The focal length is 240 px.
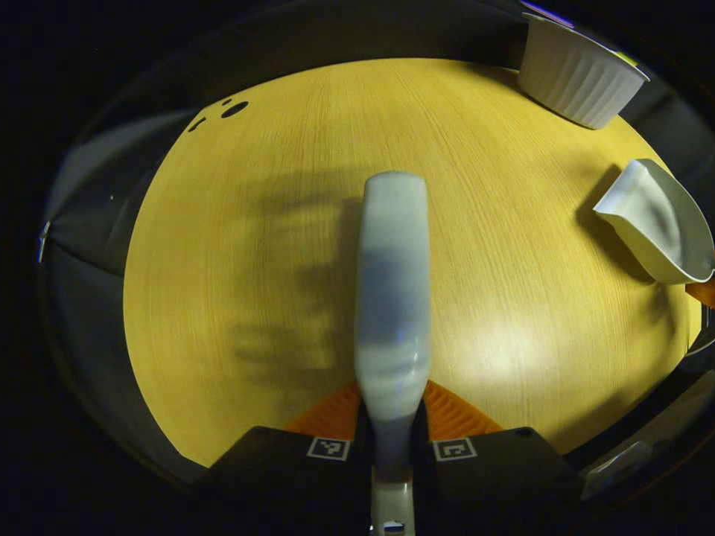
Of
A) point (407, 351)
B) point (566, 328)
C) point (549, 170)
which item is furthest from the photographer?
point (549, 170)

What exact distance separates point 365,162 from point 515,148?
16.1cm

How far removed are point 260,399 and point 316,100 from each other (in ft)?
1.255

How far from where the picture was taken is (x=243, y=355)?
0.539 feet

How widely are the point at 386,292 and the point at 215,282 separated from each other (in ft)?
0.524

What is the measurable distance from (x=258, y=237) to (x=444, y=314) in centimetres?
16.2

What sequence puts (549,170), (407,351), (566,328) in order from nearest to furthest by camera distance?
(407,351)
(566,328)
(549,170)

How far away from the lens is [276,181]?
8.00 inches

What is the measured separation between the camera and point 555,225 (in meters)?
0.152

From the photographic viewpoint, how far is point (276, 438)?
66mm

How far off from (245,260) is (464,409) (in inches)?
7.68

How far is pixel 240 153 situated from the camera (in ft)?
0.739

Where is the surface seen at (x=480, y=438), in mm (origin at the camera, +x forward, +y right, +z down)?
(59, 43, 75)

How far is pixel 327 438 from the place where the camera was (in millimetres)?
70

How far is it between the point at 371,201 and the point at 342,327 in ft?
0.315

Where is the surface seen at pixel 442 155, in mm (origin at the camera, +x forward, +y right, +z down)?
(186, 75, -118)

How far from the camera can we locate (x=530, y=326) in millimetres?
137

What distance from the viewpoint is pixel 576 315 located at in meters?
0.130

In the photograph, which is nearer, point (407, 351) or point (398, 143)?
point (407, 351)

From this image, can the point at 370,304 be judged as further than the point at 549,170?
No

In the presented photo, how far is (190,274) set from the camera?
19.1cm

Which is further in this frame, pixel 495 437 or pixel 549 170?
pixel 549 170

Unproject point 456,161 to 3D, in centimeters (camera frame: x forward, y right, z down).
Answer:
(18.2, 8.7, -11.0)
